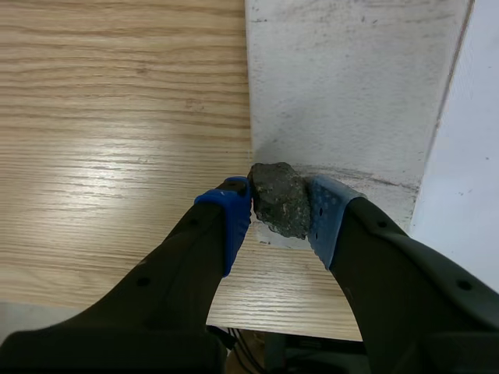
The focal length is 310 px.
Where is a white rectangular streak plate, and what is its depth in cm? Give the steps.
Position in the image: (348, 74)
Edges: (252, 114), (437, 114)
Apparent span = 437 - 252 = 185 px
Actual span ≈ 5.8 cm
Depth = focal length · actual span / apparent span = 310 · 5.8 / 185 = 9.7 cm
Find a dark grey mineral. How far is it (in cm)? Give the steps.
Position in the image: (281, 206)
Edges: (253, 205), (307, 197)
Apparent span = √((307 - 253)² + (205 - 197)²) = 55 px
Actual span ≈ 2.3 cm
Depth = focal length · actual span / apparent span = 310 · 2.3 / 55 = 13.0 cm
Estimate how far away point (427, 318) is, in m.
0.07
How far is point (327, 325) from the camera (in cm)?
16.9
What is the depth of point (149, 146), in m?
0.13
